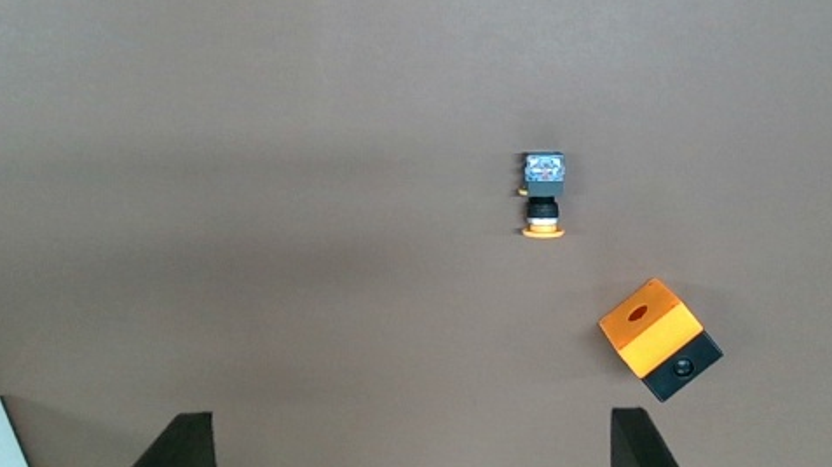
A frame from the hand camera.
The orange block width?
A) 4 cm
B) 12 cm
C) 3 cm
D) 7 cm
D)
How far back from the lens is the orange block?
A) 124 cm
B) 59 cm
B)
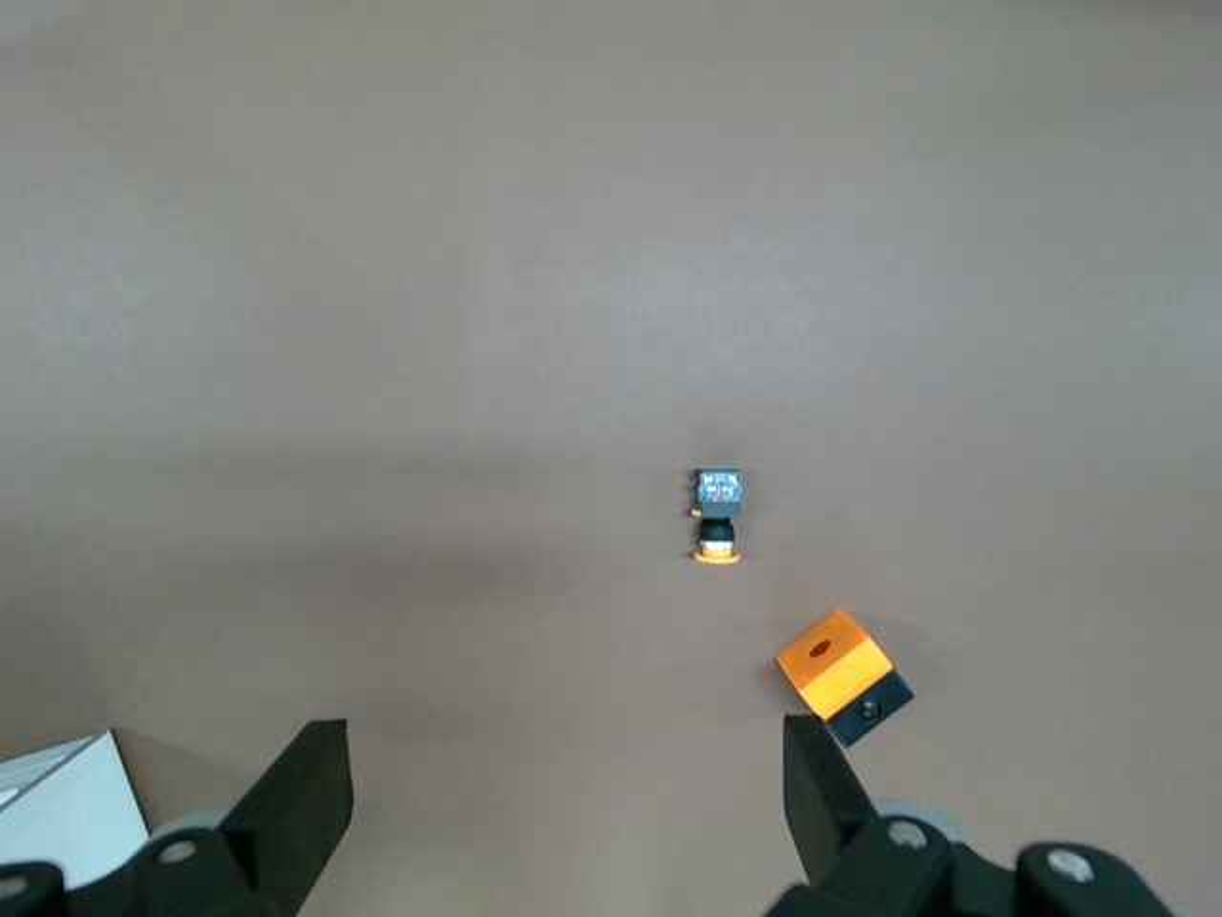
How far back from the lens is the orange block?
A) 15 cm
B) 30 cm
C) 59 cm
D) 8 cm
C)
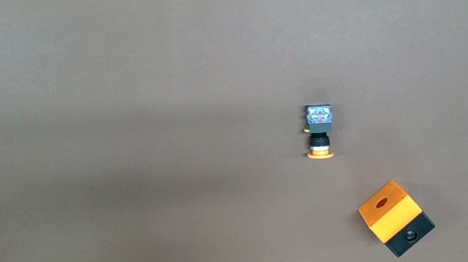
How far back from the lens is the orange block?
A) 20 cm
B) 34 cm
C) 93 cm
D) 56 cm
D)
